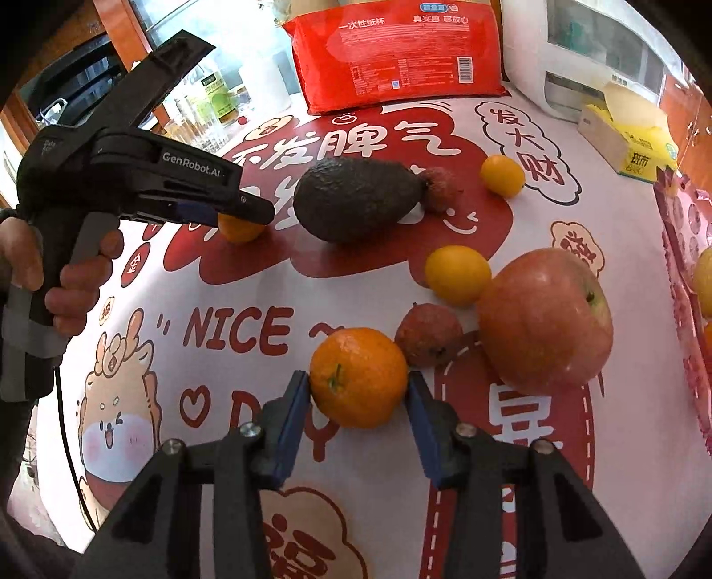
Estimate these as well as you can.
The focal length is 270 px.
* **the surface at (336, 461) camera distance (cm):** 12.2
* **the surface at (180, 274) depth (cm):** 20.9
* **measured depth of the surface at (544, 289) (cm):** 8.4
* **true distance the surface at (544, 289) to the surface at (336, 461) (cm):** 12.2
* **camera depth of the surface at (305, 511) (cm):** 11.0
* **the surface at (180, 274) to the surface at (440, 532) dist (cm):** 27.0
